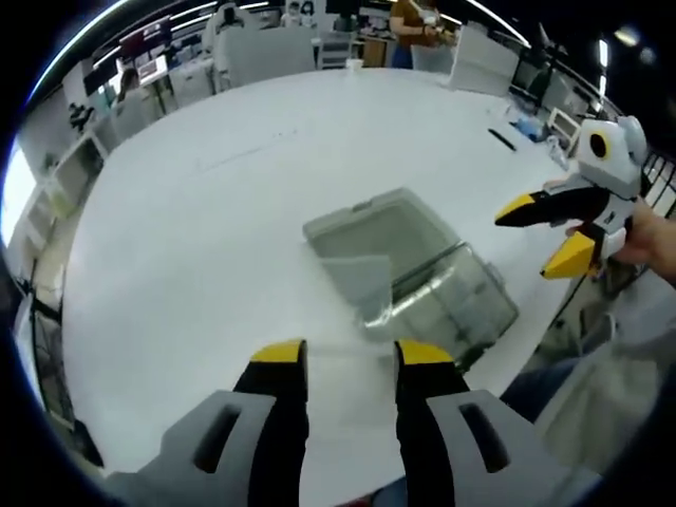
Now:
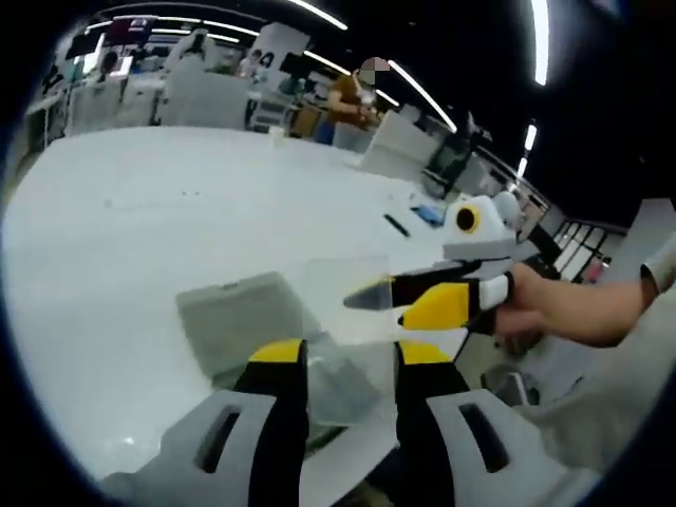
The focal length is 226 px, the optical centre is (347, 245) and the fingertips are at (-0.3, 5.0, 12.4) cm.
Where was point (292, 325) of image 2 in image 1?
[434, 240]
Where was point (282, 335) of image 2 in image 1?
[423, 251]
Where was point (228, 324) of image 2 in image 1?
[365, 246]
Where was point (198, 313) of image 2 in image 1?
[331, 240]
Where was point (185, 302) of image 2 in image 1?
[315, 231]
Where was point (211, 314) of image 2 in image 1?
[346, 239]
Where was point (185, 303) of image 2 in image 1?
[315, 232]
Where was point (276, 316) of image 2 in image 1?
[416, 232]
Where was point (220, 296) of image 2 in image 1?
[352, 219]
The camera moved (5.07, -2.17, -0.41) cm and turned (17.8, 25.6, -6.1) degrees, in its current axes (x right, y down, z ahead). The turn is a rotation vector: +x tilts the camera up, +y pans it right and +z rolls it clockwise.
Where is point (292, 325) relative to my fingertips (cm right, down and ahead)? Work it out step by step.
In image 1: (434, 240)
Lens distortion: too large to triangulate
Depth by eye ≈ 29.1 cm
Right of the camera ≈ -7.7 cm
Down from the camera ≈ 11.1 cm
Offset = (right, down, depth) − fingertips = (-7.7, 11.1, 29.1) − (-0.3, 5.0, 12.4) = (-7.4, 6.1, 16.7) cm
Would closing now pinch that exact spot? no
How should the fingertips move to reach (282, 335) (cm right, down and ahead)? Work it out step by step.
In image 1: (423, 251)
Lens distortion: too large to triangulate
Depth by eye ≈ 27.4 cm
Right of the camera ≈ -8.7 cm
Down from the camera ≈ 12.0 cm
Offset = (right, down, depth) − fingertips = (-8.7, 12.0, 27.4) − (-0.3, 5.0, 12.4) = (-8.4, 7.0, 15.0) cm
Would closing now pinch that exact spot? no
